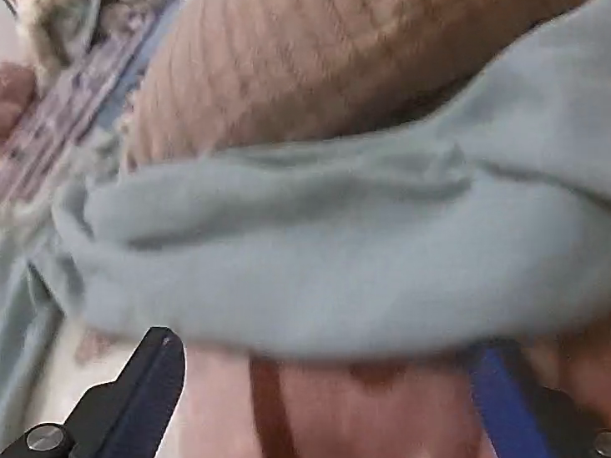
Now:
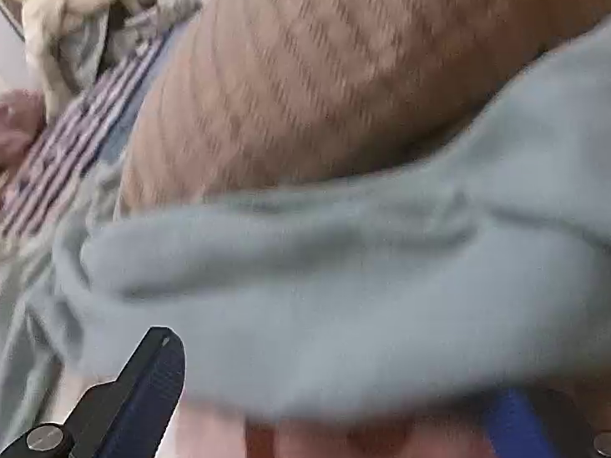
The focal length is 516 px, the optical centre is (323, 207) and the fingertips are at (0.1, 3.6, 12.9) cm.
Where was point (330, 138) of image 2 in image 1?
[333, 98]
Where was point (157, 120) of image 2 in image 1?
[167, 79]
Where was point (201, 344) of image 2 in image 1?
[208, 288]
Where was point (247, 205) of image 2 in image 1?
[253, 158]
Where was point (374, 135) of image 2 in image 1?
[374, 96]
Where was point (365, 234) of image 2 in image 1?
[367, 184]
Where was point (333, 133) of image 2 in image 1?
[336, 93]
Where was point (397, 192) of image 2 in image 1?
[397, 147]
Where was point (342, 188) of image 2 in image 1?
[344, 144]
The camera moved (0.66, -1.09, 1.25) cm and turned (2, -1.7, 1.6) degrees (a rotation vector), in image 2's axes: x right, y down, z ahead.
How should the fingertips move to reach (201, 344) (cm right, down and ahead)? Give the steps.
Same point in image 1: (208, 288)
Lens distortion: too large to triangulate
Depth ≈ 16.9 cm
Right of the camera ≈ -4.2 cm
Down from the camera ≈ 4.7 cm
From the fingertips = (right, down, depth) − fingertips = (-4.2, 4.7, 16.9) − (0.1, 3.6, 12.9) = (-4.3, 1.1, 4.0) cm
Between the fingers? no
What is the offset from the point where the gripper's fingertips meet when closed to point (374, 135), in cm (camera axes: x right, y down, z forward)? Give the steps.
Same point in image 1: (374, 96)
Lens distortion: too large to triangulate
Depth ≈ 19.3 cm
Right of the camera = (x − centre x) × depth ÷ focal length = (374 − 323) × 19.3 ÷ 516 = 1.9 cm
Down from the camera = (y − centre y) × depth ÷ focal length = (135 − 207) × 19.3 ÷ 516 = -2.7 cm
From the fingertips = (right, down, depth) − fingertips = (1.9, -2.7, 19.3) − (0.1, 3.6, 12.9) = (1.8, -6.3, 6.4) cm
Between the fingers? no
